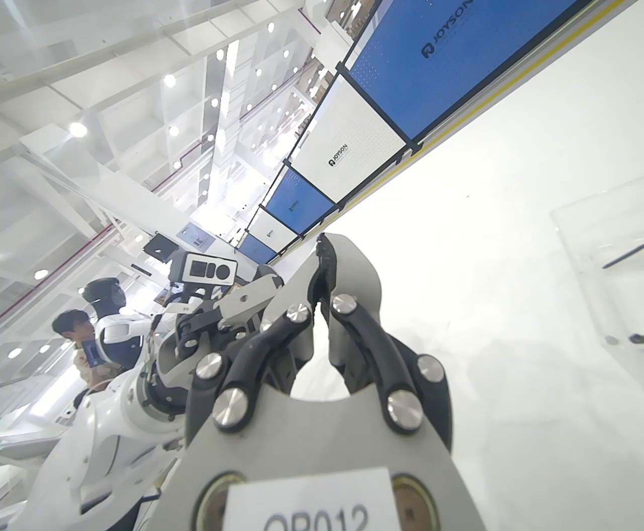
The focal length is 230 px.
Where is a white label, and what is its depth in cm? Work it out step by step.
Location: (356, 500)
Edge pixels: (227, 499), (393, 499)
Apparent size = 393 - 227 = 166 px
Actual size ≈ 3.2 cm
Depth = focal length * actual size / apparent size = 230 * 3.2 / 166 = 4.4 cm
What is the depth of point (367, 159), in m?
2.325
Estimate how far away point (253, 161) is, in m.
5.211
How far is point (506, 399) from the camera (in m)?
0.142
